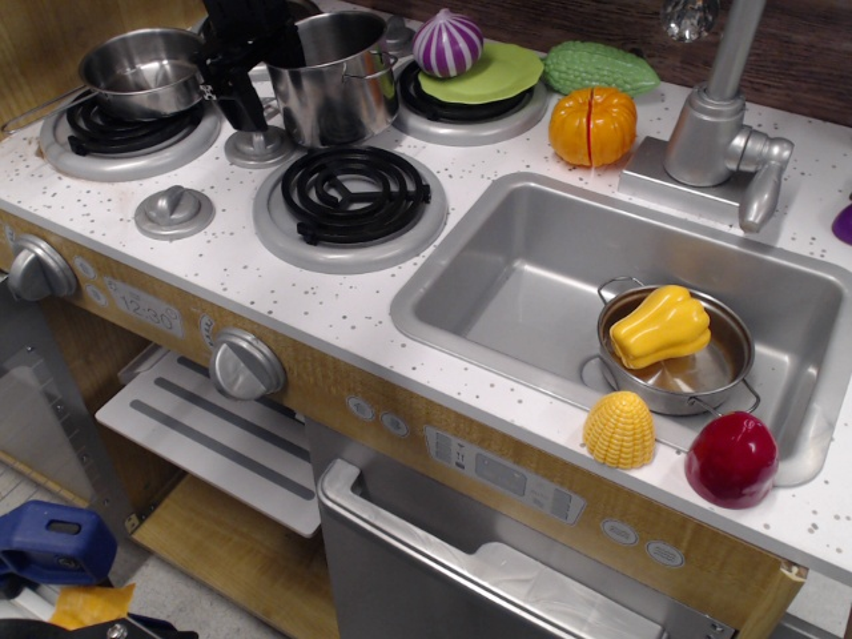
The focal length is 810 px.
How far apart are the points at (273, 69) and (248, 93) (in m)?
0.06
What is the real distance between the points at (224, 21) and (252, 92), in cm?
4.7
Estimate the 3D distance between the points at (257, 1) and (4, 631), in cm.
39.3
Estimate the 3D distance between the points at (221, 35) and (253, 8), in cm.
3.6
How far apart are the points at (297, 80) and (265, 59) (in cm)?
2.8
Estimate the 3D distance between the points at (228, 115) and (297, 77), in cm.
6.3
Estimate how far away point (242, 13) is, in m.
0.52
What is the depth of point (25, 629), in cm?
25.9
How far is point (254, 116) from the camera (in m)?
0.55
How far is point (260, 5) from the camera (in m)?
0.51
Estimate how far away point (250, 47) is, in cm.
55.8
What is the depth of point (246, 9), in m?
0.52
